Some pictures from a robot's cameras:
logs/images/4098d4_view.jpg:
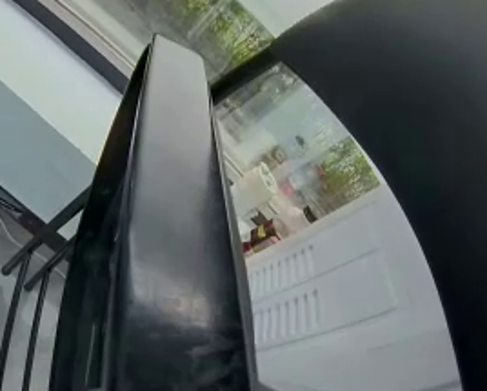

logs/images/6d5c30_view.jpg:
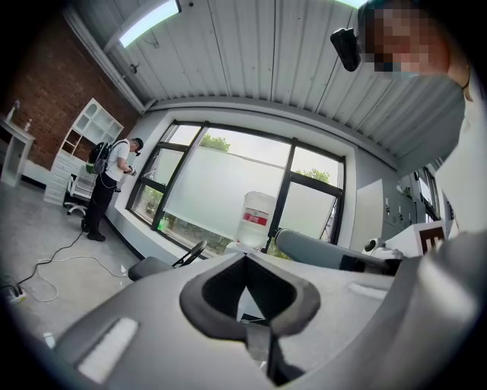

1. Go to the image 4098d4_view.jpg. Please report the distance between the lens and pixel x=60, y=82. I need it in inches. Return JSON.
{"result_in": 20.3}
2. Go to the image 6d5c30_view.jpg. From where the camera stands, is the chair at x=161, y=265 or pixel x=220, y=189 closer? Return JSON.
{"result": "chair at x=161, y=265"}
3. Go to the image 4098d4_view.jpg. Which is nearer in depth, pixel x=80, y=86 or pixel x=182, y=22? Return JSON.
{"result": "pixel x=80, y=86"}
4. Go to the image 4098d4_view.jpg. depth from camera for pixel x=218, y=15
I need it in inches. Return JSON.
{"result_in": 25.7}
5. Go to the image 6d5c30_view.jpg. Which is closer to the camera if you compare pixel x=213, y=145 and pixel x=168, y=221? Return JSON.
{"result": "pixel x=168, y=221"}
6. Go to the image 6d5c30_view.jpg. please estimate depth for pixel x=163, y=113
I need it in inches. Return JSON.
{"result_in": 70.5}
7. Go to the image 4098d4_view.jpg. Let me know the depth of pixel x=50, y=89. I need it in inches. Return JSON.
{"result_in": 18.9}
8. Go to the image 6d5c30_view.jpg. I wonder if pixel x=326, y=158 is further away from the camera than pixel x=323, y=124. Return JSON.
{"result": true}
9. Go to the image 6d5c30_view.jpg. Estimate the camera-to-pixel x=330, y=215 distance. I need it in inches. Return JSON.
{"result_in": 55.4}
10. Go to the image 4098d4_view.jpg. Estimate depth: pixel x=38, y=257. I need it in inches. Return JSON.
{"result_in": 24.2}
